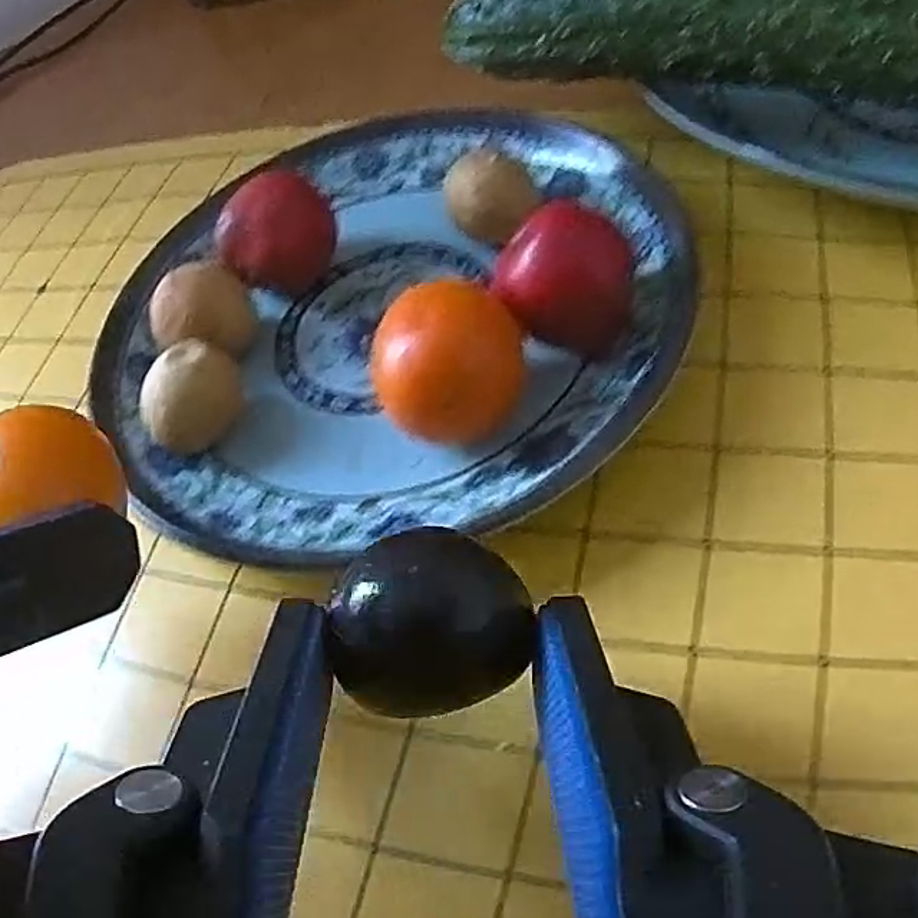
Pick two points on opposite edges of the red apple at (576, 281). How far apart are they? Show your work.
True size ≈ 2.9 cm
Edges: (514, 235), (628, 320)
Apparent size = √((628 − 514)² + (320 − 235)²) = 142 px
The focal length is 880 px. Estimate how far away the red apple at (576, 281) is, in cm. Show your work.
Distance from the camera = focal length × true size / apparent size = 880 × 2.9 / 142 = 18.0 cm
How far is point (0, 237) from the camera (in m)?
0.303
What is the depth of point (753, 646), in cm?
14.5
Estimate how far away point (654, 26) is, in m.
0.200
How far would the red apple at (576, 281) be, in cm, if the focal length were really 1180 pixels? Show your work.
Distance from the camera = focal length × true size / apparent size = 1180 × 2.9 / 142 = 24.1 cm
